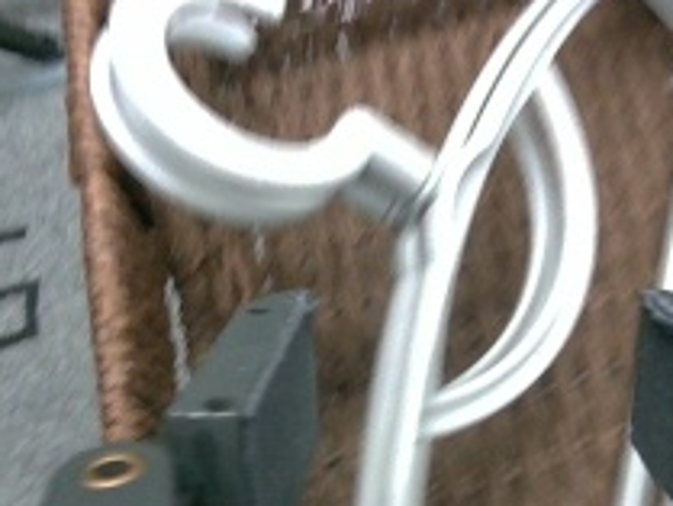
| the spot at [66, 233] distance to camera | 1126mm |
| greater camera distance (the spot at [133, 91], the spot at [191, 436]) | the spot at [133, 91] |
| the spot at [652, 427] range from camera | 93mm |
